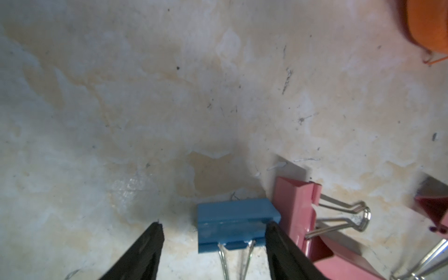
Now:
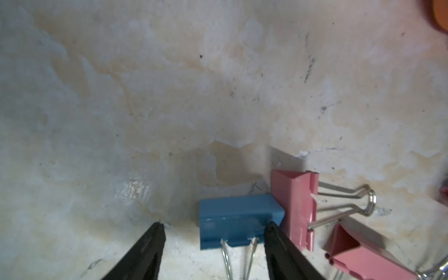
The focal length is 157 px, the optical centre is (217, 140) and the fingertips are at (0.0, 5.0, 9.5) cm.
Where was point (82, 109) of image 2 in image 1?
[57, 120]
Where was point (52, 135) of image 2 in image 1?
[26, 147]
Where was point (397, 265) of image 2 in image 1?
[369, 273]
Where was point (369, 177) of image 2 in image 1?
[346, 186]
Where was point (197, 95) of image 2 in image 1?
[174, 106]
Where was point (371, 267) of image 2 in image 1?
[345, 275]
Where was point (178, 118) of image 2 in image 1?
[155, 130]
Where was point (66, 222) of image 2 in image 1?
[42, 234]
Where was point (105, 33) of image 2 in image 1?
[79, 43]
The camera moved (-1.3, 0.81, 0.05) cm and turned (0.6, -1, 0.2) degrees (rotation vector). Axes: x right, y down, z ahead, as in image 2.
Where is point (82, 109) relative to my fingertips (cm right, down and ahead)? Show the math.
Same point in image 1: (57, 120)
Lens distortion: small
With the camera's turn undone = (57, 120) rotated by (-0.6, 1, -0.2) degrees = (63, 123)
Parallax in x = 63 - 82 = -19 px
Pixels from centre = 63 - 217 = -154 px
Depth = (focal length × move right - pixels from centre × move ahead) / parallax = (157 × (-1.3) - (-154) × 0.05) / (-19) = (-204.1 - (-7.7)) / (-19) = -196.4 / (-19) = 10.3 cm
Right of the camera = (x - centre x) × depth / focal length = (82 - 217) × 10.3 / 157 = -8.9 cm
Down from the camera = (y - centre y) × depth / focal length = (109 - 140) × 10.3 / 157 = -2.0 cm
Offset = (right, down, depth) - fingertips = (-8.9, -2.0, 10.3) - (0.0, 5.0, 9.5) = (-8.9, -7.0, 0.8) cm
Between the fingers? no
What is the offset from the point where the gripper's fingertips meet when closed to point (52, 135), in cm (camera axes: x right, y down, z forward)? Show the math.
Same point in image 1: (26, 147)
Lens distortion: small
With the camera's turn undone = (26, 147) rotated by (-0.6, 1, -0.2) degrees = (33, 149)
Parallax in x = 33 - 52 = -19 px
Pixels from centre = 33 - 217 = -184 px
Depth = (focal length × move right - pixels from centre × move ahead) / parallax = (157 × (-1.3) - (-184) × 0.05) / (-19) = (-204.1 - (-9.2)) / (-19) = -194.9 / (-19) = 10.3 cm
Right of the camera = (x - centre x) × depth / focal length = (52 - 217) × 10.3 / 157 = -10.8 cm
Down from the camera = (y - centre y) × depth / focal length = (135 - 140) × 10.3 / 157 = -0.3 cm
Offset = (right, down, depth) - fingertips = (-10.8, -0.3, 10.3) - (0.0, 5.0, 9.5) = (-10.8, -5.3, 0.8) cm
Between the fingers? no
